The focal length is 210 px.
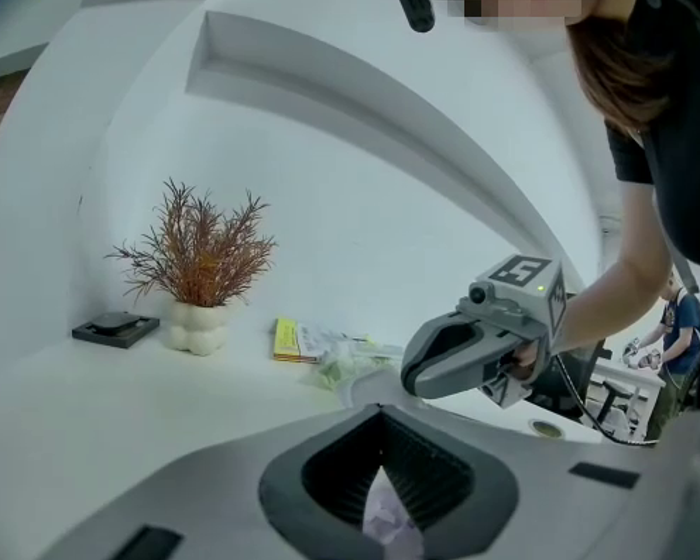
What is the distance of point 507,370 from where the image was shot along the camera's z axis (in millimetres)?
171

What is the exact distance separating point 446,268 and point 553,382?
103.1cm

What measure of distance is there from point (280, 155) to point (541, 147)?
4.493 ft

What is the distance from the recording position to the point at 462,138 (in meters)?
0.592

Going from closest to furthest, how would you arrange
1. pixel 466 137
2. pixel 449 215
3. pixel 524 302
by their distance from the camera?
pixel 524 302 → pixel 466 137 → pixel 449 215

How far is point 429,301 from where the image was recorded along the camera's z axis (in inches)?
29.04

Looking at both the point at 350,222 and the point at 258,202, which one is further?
the point at 350,222

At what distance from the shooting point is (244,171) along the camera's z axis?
487 mm

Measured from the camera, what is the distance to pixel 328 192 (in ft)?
1.874

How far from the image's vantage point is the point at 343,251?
0.601 m

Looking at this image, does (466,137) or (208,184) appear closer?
(208,184)

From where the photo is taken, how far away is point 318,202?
56.4cm

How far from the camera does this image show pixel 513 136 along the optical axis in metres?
0.692

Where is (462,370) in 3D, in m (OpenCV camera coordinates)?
(0.082, 0.066, 0.135)

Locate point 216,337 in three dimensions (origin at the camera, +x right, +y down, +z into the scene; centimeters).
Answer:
(-23.3, 9.5, 33.7)

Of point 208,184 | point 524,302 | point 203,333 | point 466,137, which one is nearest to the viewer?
point 524,302

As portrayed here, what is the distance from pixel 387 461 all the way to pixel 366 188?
64.3cm

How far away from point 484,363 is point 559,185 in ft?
5.530

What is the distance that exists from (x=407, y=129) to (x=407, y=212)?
294 mm

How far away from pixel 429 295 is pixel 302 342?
0.491 m

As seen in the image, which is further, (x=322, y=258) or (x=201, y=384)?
(x=322, y=258)

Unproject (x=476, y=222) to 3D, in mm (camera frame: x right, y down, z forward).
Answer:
(539, -262, 818)

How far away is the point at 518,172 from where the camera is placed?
708 millimetres
